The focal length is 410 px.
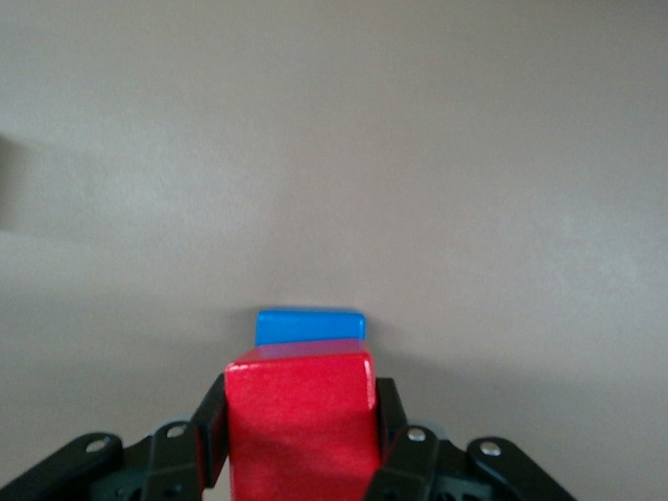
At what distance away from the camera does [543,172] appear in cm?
24.1

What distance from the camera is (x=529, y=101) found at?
0.243m

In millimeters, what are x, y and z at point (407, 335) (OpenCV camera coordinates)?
(41, 48, 232)

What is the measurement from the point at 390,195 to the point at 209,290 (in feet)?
0.387

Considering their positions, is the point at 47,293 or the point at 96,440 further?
the point at 47,293

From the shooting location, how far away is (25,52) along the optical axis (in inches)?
9.22

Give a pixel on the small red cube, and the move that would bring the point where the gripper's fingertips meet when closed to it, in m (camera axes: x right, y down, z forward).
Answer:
(301, 423), offset (-0.002, 0.000, -0.024)

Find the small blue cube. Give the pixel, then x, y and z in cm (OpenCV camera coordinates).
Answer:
[310,325], at (-1.2, 3.4, 18.6)

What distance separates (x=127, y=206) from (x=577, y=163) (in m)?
0.267

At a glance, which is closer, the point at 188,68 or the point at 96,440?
the point at 96,440

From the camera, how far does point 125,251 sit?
0.751 ft

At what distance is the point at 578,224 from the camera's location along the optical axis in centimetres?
24.0

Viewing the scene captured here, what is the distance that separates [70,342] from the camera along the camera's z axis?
0.225m

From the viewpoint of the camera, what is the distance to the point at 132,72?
23.6 centimetres

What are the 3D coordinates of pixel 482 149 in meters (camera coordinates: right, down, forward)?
(0.087, -0.061, 0.240)

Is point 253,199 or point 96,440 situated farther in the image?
point 253,199

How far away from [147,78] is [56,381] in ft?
0.592

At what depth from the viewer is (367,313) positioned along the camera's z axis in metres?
0.232

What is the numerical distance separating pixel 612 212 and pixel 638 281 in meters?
0.044
